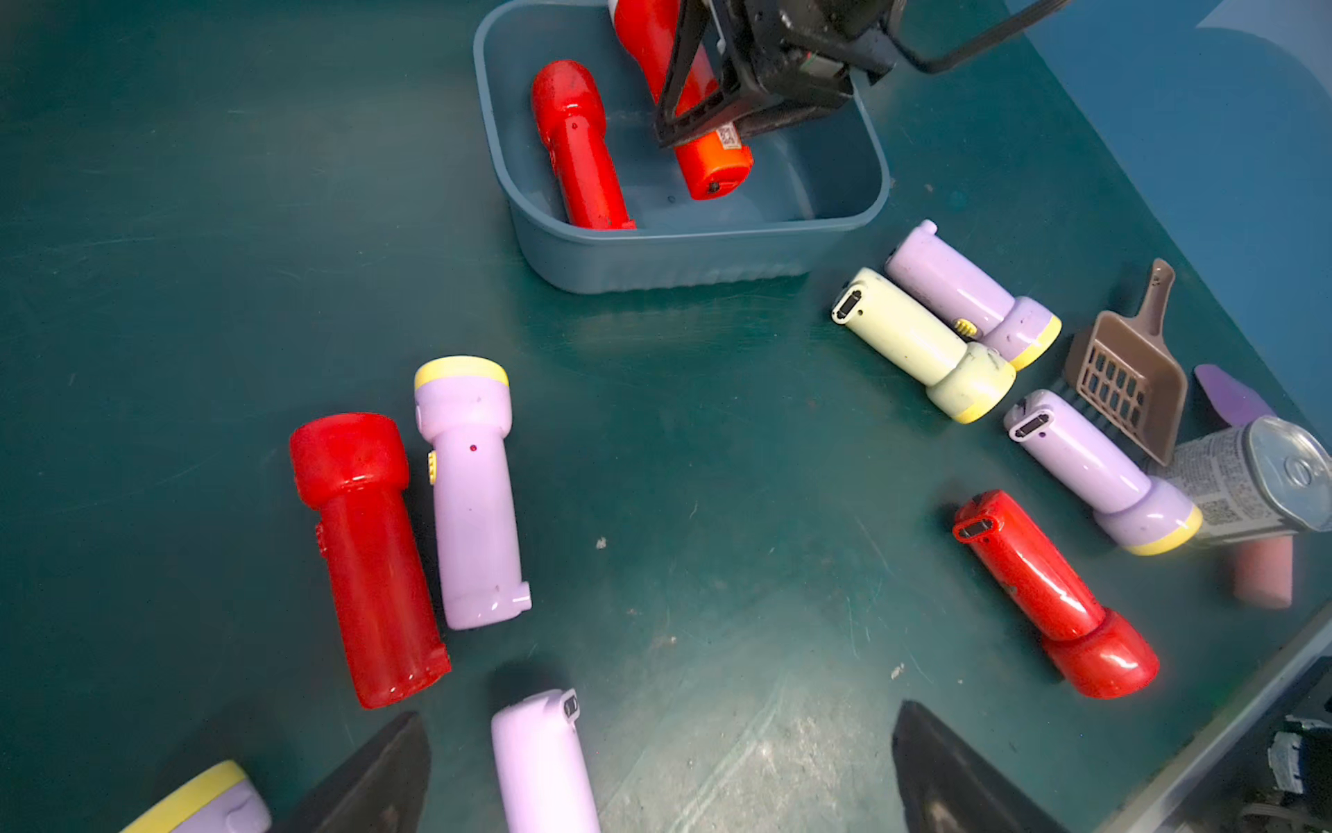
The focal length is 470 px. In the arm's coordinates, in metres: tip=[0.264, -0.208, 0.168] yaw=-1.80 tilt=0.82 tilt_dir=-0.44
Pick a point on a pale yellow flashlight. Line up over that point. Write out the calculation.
Pale yellow flashlight: pixel (916, 346)
Spot straight below the gripper: (593, 642)
Gap right in the picture ≈ 0.202 m
Gap up in the picture ≈ 0.168 m
Picture right, in the arm's axes = (cos(yaw), sin(yaw)) = (cos(-1.80), sin(-1.80)) = (-0.227, -0.974)
Picture up, in the arm's axes = (-sin(yaw), cos(yaw)) = (0.974, -0.227)
Move = gap right · picture right + gap up · picture up = 0.202 · (-0.227, -0.974) + 0.168 · (0.974, -0.227) = (0.118, -0.235) m
Target = tip + move = (0.264, -0.208) + (0.118, -0.235) = (0.382, -0.443) m
Distance to move = √(0.118² + (-0.235)²) = 0.263 m
Lined up to begin with (within 0.02 m)? 0.263 ≥ 0.02, so no
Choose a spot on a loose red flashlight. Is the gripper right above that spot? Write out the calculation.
Loose red flashlight: pixel (576, 144)
Spot straight below the gripper: (593, 642)
Gap right in the picture ≈ -0.026 m
Gap up in the picture ≈ 0.257 m
Picture right, in the arm's axes = (cos(yaw), sin(yaw)) = (cos(-1.80), sin(-1.80)) = (-0.227, -0.974)
Picture up, in the arm's axes = (-sin(yaw), cos(yaw)) = (0.974, -0.227)
Move = gap right · picture right + gap up · picture up = -0.026 · (-0.227, -0.974) + 0.257 · (0.974, -0.227) = (0.256, -0.033) m
Target = tip + move = (0.264, -0.208) + (0.256, -0.033) = (0.520, -0.241) m
Distance to move = √(0.256² + (-0.033)²) = 0.258 m
Lined up (within 0.02 m)? 0.258 ≥ 0.02, so no
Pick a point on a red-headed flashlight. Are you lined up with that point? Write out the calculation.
Red-headed flashlight: pixel (368, 563)
Spot straight below the gripper: (593, 642)
Gap right in the picture ≈ -0.098 m
Gap up in the picture ≈ 0.033 m
Picture right, in the arm's axes = (cos(yaw), sin(yaw)) = (cos(-1.80), sin(-1.80)) = (-0.227, -0.974)
Picture up, in the arm's axes = (-sin(yaw), cos(yaw)) = (0.974, -0.227)
Move = gap right · picture right + gap up · picture up = -0.098 · (-0.227, -0.974) + 0.033 · (0.974, -0.227) = (0.054, 0.088) m
Target = tip + move = (0.264, -0.208) + (0.054, 0.088) = (0.318, -0.120) m
Distance to move = √(0.054² + 0.088²) = 0.103 m
Lined up (within 0.02 m)? 0.103 ≥ 0.02, so no
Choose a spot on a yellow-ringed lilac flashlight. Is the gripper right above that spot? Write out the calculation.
Yellow-ringed lilac flashlight: pixel (473, 498)
Spot straight below the gripper: (593, 642)
Gap right in the picture ≈ -0.059 m
Gap up in the picture ≈ 0.060 m
Picture right, in the arm's axes = (cos(yaw), sin(yaw)) = (cos(-1.80), sin(-1.80)) = (-0.227, -0.974)
Picture up, in the arm's axes = (-sin(yaw), cos(yaw)) = (0.974, -0.227)
Move = gap right · picture right + gap up · picture up = -0.059 · (-0.227, -0.974) + 0.060 · (0.974, -0.227) = (0.072, 0.044) m
Target = tip + move = (0.264, -0.208) + (0.072, 0.044) = (0.336, -0.164) m
Distance to move = √(0.072² + 0.044²) = 0.084 m
Lined up (within 0.02 m)? 0.084 ≥ 0.02, so no
